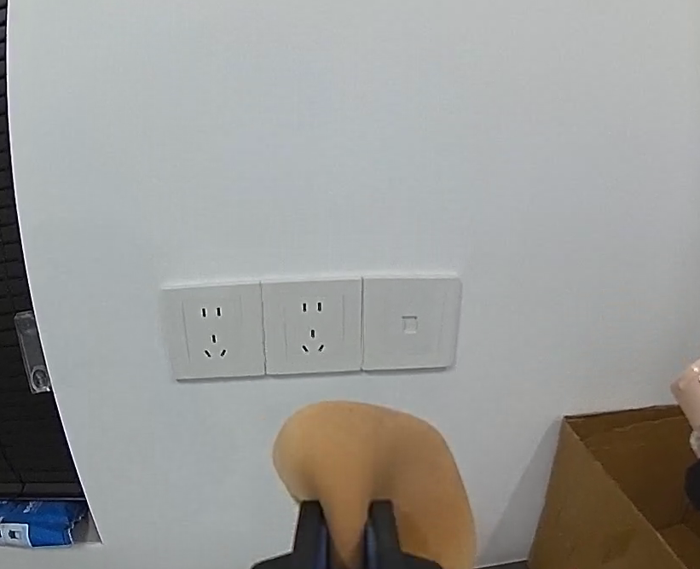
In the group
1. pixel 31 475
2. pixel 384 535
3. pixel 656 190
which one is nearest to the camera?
pixel 384 535

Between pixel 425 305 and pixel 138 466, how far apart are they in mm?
313

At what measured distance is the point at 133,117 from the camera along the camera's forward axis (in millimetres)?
373

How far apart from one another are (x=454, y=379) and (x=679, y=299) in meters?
0.268

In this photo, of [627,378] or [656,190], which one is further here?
[627,378]

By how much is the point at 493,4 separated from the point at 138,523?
1.957 ft

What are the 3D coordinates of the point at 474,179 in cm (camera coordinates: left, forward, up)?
(-10.2, 42.3, 8.9)

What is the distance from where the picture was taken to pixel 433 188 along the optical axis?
421mm

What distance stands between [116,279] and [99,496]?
23.6 cm

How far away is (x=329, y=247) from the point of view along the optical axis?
0.424m

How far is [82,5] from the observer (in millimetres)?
338

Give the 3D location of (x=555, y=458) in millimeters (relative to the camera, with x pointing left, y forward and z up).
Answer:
(-220, 503, -178)

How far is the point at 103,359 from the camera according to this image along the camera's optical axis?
42.4 centimetres

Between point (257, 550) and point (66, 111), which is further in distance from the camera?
point (257, 550)

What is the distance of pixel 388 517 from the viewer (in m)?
0.104

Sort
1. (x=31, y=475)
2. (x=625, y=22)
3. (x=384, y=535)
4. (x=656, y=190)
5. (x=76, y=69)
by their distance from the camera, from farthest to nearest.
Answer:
(x=31, y=475)
(x=656, y=190)
(x=625, y=22)
(x=76, y=69)
(x=384, y=535)

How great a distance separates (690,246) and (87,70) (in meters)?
0.581

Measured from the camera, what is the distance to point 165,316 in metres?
0.418

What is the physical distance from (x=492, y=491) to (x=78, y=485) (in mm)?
468

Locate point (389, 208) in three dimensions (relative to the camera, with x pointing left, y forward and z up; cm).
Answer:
(-3.1, 42.1, 6.2)

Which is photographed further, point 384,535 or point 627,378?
point 627,378

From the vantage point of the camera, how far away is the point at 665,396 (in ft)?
1.692

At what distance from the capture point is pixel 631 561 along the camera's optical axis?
0.346 meters
